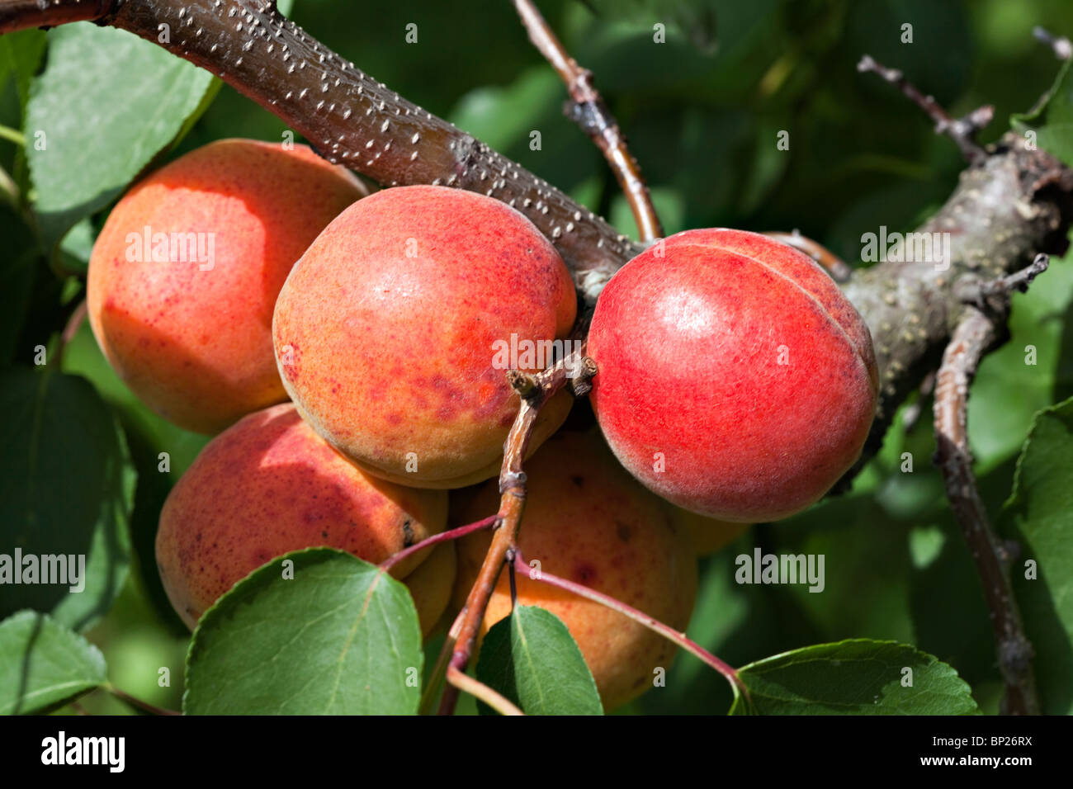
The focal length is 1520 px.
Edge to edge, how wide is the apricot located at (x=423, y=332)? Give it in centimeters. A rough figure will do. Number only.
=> 5
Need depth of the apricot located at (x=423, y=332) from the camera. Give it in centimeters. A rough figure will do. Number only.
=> 24
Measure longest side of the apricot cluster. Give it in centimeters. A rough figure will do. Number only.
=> 13
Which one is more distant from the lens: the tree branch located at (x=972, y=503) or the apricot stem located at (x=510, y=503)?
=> tree branch
